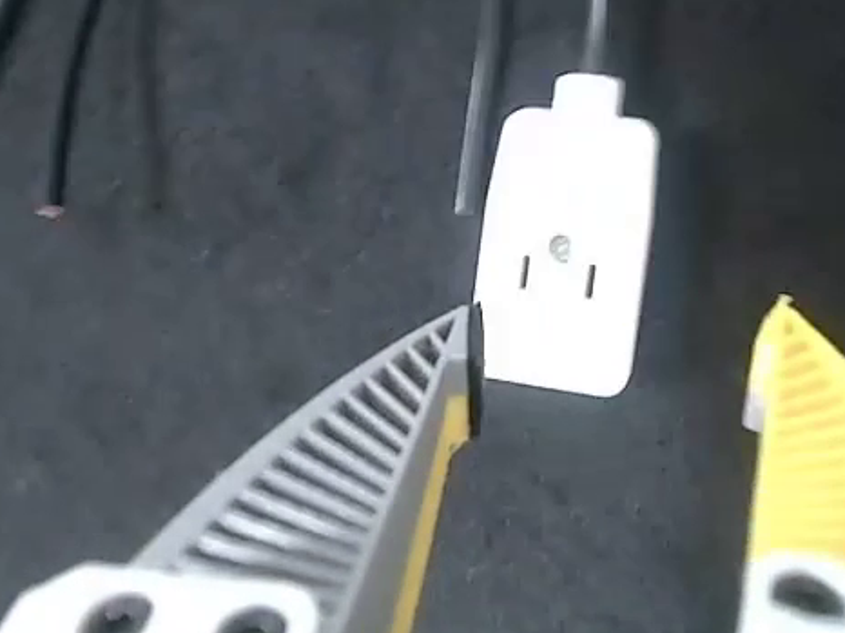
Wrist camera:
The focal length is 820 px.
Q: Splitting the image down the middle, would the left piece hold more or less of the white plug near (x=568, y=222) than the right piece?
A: less
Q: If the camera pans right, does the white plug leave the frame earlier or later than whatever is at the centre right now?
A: later
